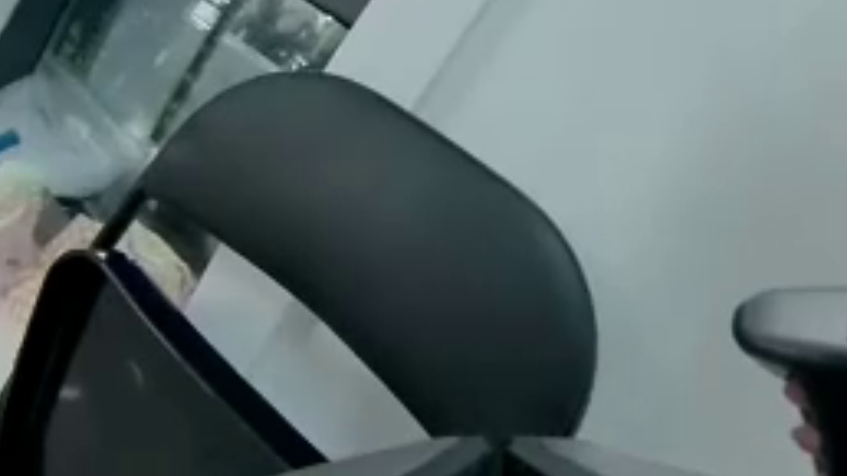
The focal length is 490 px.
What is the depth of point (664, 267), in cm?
46.7
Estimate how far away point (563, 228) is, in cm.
47.2
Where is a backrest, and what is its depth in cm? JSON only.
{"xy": [372, 218], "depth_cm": 39.9}
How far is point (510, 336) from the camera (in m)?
0.363
